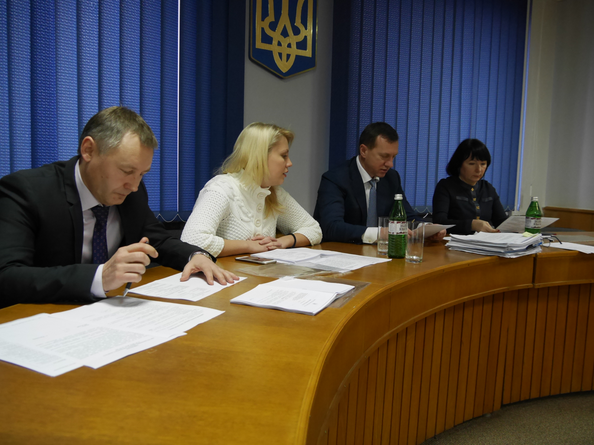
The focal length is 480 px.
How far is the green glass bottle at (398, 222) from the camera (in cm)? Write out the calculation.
Opposite edges: (398, 194), (397, 258)
True size: about 24.5 cm
Size in the image = sqrt((398 - 397)^2 + (258 - 194)^2) = 64 px
Distance from the camera = focal length * true size / size in the image = 480 * 24.5 / 64 = 183.8 cm
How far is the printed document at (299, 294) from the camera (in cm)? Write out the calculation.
Opposite edges: (231, 302), (353, 286)
True size: about 31.1 cm
Size in the image = sqrt((353 - 231)^2 + (302 - 286)^2) = 123 px
Distance from the camera = focal length * true size / size in the image = 480 * 31.1 / 123 = 121.4 cm
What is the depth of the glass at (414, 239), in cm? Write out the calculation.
Opposite edges: (416, 221), (414, 262)
True size: about 15.1 cm
Size in the image = sqrt((416 - 414)^2 + (262 - 221)^2) = 41 px
Distance from the camera = focal length * true size / size in the image = 480 * 15.1 / 41 = 176.8 cm
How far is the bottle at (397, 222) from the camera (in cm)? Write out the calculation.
Opposite edges: (398, 194), (397, 258)
True size: about 24.4 cm
Size in the image = sqrt((398 - 397)^2 + (258 - 194)^2) = 64 px
Distance from the camera = focal length * true size / size in the image = 480 * 24.4 / 64 = 183.0 cm
